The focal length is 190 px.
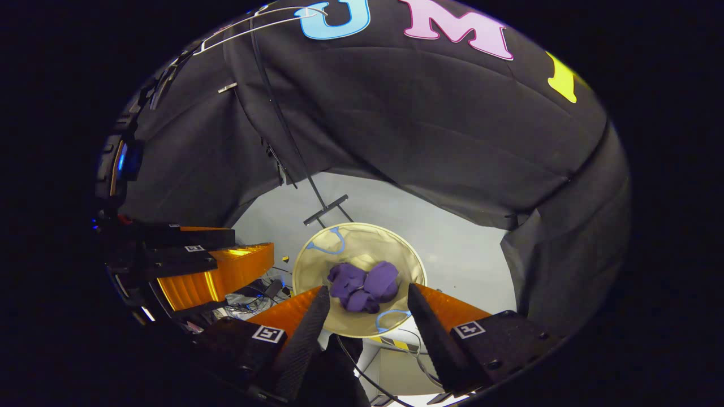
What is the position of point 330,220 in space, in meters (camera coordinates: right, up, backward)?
(-0.182, -0.077, -1.002)

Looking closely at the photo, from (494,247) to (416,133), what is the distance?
2.482 ft

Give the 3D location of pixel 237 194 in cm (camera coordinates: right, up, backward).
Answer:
(-88.5, 11.1, -105.1)

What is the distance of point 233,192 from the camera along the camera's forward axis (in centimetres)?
101.1

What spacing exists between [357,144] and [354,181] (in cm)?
32.5

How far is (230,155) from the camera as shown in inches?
32.57

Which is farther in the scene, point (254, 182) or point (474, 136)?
point (254, 182)

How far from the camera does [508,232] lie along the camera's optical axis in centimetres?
76.3

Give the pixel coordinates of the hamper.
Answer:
[362, 243]

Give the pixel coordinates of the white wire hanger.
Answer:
(266, 22)

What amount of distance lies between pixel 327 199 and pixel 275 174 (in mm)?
489

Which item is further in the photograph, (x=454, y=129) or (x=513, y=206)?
(x=513, y=206)

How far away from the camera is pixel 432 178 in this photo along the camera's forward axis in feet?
2.549

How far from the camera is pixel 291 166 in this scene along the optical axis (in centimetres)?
109.3

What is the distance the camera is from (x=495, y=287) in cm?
65.3

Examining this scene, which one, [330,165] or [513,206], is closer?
[513,206]

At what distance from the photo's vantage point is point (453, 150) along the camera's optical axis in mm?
595

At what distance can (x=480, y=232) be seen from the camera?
32.00 inches

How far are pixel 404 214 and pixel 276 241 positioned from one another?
2.558 feet
